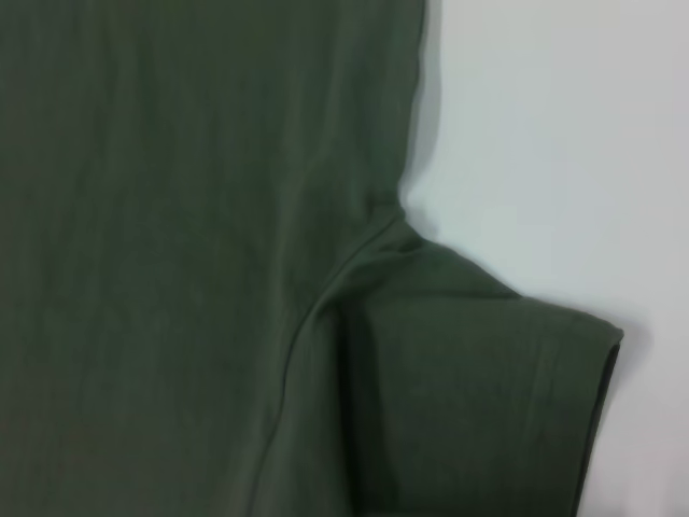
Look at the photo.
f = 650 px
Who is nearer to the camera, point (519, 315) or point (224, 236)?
point (519, 315)
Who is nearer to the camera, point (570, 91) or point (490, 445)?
point (490, 445)
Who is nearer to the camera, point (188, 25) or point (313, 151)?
point (313, 151)
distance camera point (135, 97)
roughly 0.314 m
